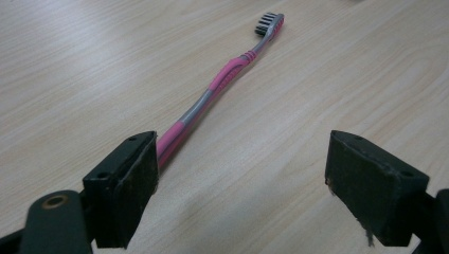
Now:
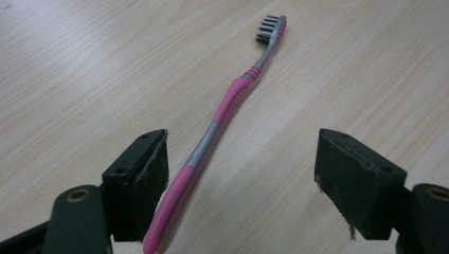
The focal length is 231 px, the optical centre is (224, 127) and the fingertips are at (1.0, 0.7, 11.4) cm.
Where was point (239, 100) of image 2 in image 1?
[233, 77]
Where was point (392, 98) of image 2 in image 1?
[371, 88]
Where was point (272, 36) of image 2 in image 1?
[269, 28]
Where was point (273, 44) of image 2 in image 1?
[270, 35]
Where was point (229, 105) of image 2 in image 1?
[223, 78]
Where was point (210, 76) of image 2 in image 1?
[210, 57]
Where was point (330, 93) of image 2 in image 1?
[316, 80]
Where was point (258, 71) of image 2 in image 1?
[253, 55]
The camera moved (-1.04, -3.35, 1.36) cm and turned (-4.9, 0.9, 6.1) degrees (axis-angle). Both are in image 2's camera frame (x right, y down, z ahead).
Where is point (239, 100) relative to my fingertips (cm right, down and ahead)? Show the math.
Match in image 1: (233, 77)
Lens distortion: small
Corrected for the turn = (233, 77) rotated by (4.9, -0.9, -6.1) degrees = (223, 55)
Disparity in y = 55 - 100 = -45 px
Pixels from centre = 55 - 127 = -72 px
Depth = (focal length * move down - pixels from centre * move ahead) / disparity = (231 * (-3.35) - (-72) * 1.36) / (-45) = (-773.85 - (-97.92)) / (-45) = -675.93 / (-45) = 15.0 cm
Right of the camera = (x - centre x) * depth / focal length = (239 - 224) * 15.0 / 231 = 1.0 cm
Down from the camera = (y - centre y) * depth / focal length = (100 - 127) * 15.0 / 231 = -1.8 cm
From the fingertips = (right, down, depth) - fingertips = (1.0, -1.8, 15.0) - (1.0, 0.7, 11.4) = (0.0, -2.5, 3.6) cm
Between the fingers? no
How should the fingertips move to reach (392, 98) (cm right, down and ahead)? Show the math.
Match in image 1: (371, 88)
Lens distortion: small
Corrected for the turn = (371, 88) rotated by (4.9, -0.9, -6.1) degrees = (363, 52)
Disparity in y = 52 - 98 = -46 px
Pixels from centre = 52 - 127 = -75 px
Depth = (focal length * move down - pixels from centre * move ahead) / disparity = (231 * (-3.35) - (-75) * 1.36) / (-46) = (-773.85 - (-102)) / (-46) = -671.85 / (-46) = 14.6 cm
Right of the camera = (x - centre x) * depth / focal length = (392 - 224) * 14.6 / 231 = 10.6 cm
Down from the camera = (y - centre y) * depth / focal length = (98 - 127) * 14.6 / 231 = -1.8 cm
From the fingertips = (right, down, depth) - fingertips = (10.6, -1.8, 14.6) - (1.0, 0.7, 11.4) = (9.6, -2.5, 3.2) cm
Between the fingers? no
